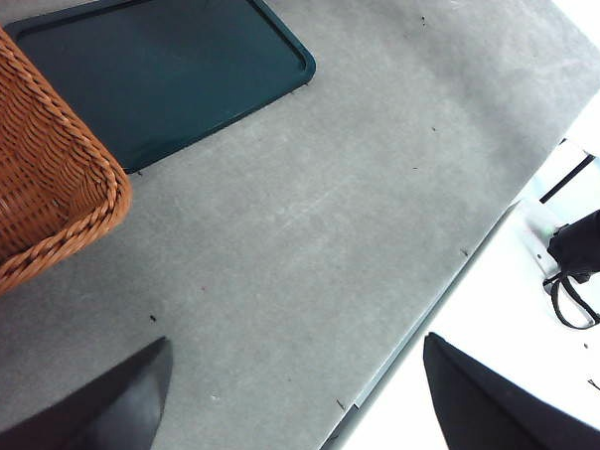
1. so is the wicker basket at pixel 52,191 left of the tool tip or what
yep
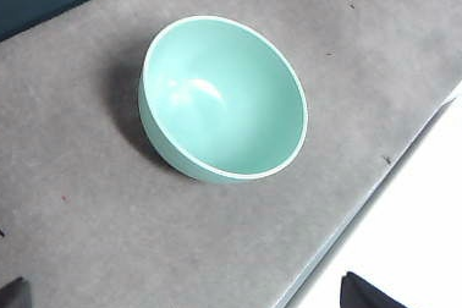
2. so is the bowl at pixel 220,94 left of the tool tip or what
nope
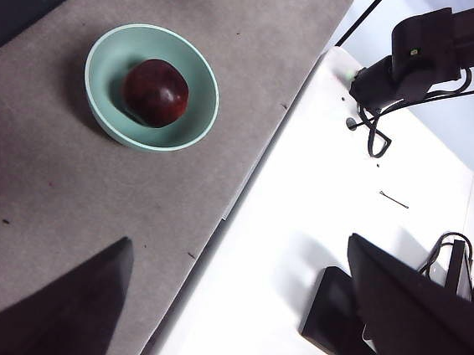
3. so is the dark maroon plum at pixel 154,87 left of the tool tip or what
yep
